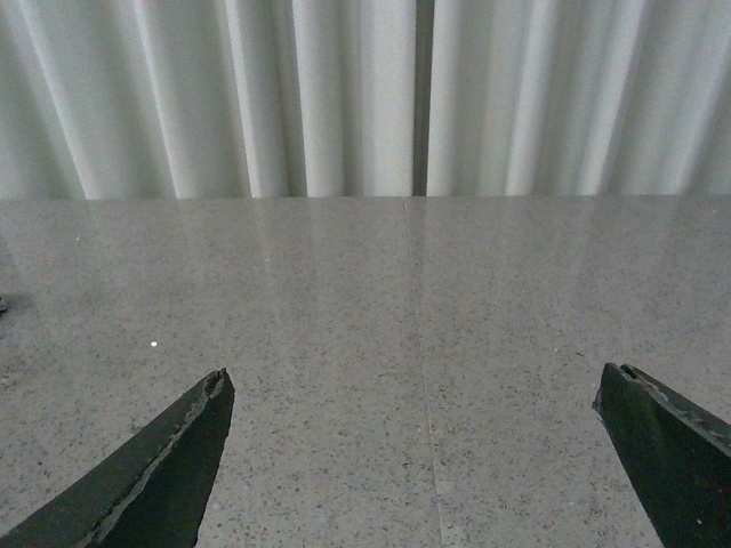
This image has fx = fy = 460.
Does the point at <39, 250> fall at a range of less than 20 centimetres from the camera?
no

How far is the point at <128, 301> from me, looking through this camera (cm)?
42

What is the distance between the camera and the point at <705, 327> (cm)?
38

i need the depth for the point at <491, 477>
Use cm.
26

